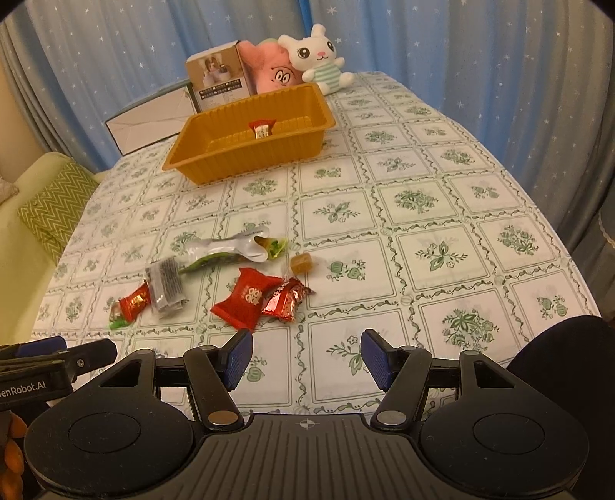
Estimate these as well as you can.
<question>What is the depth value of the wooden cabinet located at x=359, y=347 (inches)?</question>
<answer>no wooden cabinet visible</answer>
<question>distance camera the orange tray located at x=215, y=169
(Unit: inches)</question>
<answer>~16.5 in</answer>
